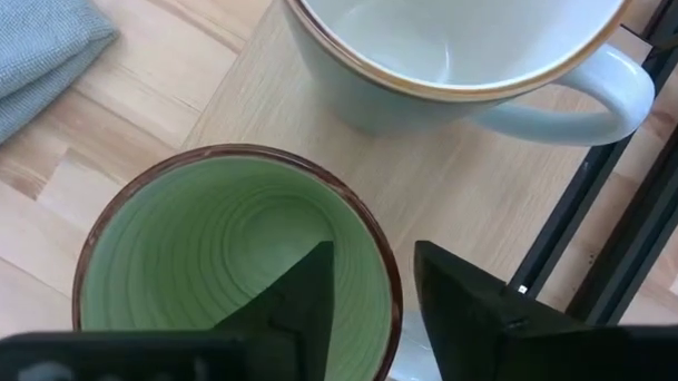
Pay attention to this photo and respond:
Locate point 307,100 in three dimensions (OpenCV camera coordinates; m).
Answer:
(-0.017, -0.049, 0.199)

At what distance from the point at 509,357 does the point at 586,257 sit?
22.7 cm

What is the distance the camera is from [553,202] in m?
0.200

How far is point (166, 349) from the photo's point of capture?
0.116ft

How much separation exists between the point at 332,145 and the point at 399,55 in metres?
0.062

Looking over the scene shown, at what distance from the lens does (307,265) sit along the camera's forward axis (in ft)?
0.282

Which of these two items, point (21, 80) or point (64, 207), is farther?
point (64, 207)

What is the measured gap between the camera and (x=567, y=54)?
0.290 ft

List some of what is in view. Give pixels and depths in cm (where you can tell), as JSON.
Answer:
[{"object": "white-lined mug", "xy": [450, 45], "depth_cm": 19.7}, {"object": "light green mug", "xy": [227, 245]}]

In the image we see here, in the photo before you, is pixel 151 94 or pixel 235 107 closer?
pixel 235 107

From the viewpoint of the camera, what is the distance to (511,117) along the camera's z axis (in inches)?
5.59

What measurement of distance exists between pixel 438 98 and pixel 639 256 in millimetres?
228

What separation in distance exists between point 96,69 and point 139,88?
0.105ft

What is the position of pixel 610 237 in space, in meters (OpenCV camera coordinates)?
(0.180, 0.031, 0.238)

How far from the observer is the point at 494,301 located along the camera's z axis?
67mm

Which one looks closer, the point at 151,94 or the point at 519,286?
the point at 519,286

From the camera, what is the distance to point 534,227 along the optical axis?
0.200 m

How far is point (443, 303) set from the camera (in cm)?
8.2
